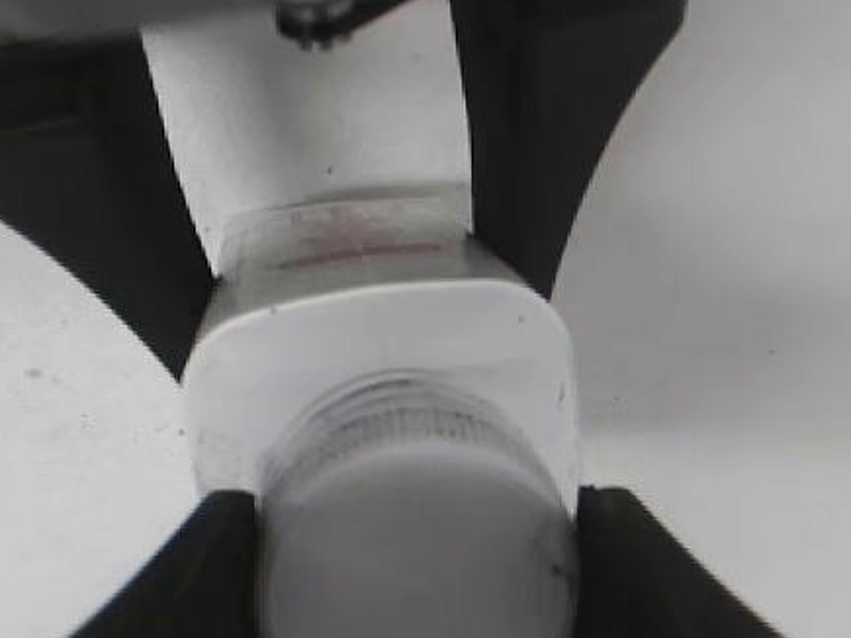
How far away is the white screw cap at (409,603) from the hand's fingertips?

0.8 cm

